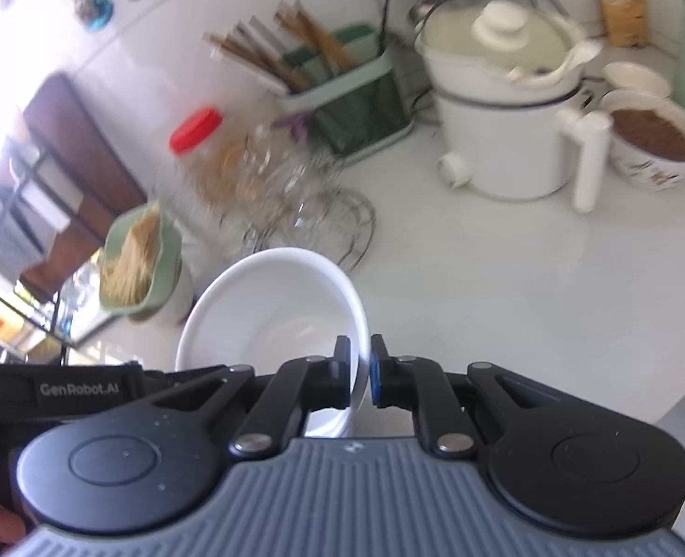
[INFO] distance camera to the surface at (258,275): 171 mm
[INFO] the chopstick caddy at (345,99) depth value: 423 mm
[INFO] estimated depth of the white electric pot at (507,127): 271 mm
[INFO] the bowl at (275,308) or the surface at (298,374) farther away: The bowl at (275,308)
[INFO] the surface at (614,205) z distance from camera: 297 mm
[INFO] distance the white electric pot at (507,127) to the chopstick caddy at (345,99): 237 mm
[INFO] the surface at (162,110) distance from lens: 446 mm
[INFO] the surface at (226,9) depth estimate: 363 mm
